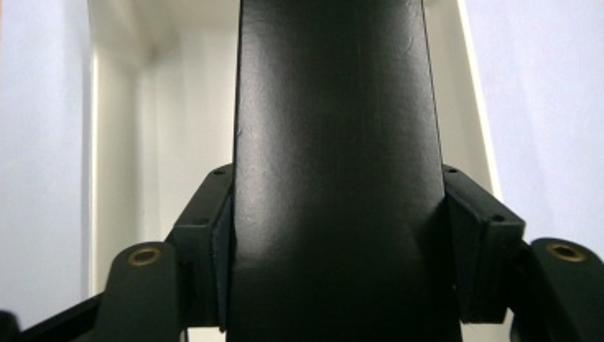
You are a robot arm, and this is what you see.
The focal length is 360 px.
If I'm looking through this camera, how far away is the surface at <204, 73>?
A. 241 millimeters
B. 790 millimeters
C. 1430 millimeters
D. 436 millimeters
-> A
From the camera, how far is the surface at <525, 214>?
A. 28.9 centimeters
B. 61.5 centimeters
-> A
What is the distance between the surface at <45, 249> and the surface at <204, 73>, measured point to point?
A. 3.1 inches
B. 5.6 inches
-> B
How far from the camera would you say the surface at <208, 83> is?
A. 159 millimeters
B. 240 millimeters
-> B
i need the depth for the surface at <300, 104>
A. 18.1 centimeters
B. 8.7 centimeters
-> B
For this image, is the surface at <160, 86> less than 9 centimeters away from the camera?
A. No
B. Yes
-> A
